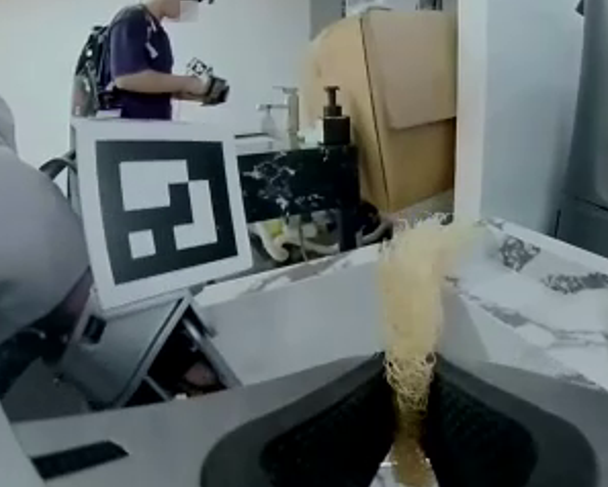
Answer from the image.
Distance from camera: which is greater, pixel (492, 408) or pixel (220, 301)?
I think pixel (220, 301).
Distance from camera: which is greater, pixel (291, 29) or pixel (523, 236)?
I think pixel (291, 29).
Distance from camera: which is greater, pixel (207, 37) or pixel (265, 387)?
I think pixel (207, 37).
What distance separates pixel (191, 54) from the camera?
282.0 cm, roughly.
